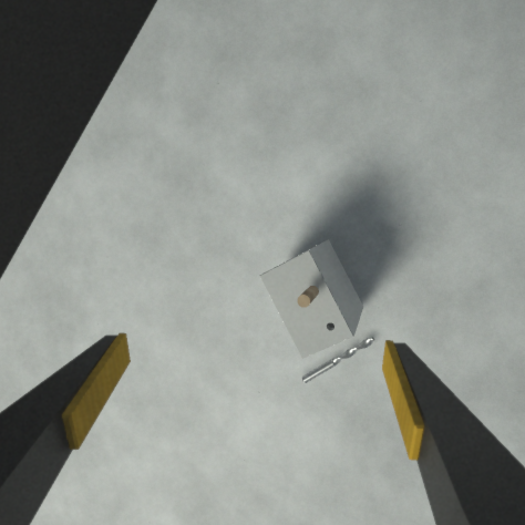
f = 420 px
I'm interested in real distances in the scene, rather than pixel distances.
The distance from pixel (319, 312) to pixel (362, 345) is 8.6 centimetres.
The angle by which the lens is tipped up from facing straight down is 20°.
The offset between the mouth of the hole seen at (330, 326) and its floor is 0.7 centimetres.
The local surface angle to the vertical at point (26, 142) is 0°.
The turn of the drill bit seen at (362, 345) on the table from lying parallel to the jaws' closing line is 37°.
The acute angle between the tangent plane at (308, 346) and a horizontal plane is 0°.
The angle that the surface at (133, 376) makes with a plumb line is 90°.
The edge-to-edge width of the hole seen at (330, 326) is 0.5 centimetres.
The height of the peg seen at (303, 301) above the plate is 2.7 centimetres.
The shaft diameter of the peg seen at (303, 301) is 0.7 centimetres.
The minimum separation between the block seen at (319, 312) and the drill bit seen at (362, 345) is 2.3 centimetres.
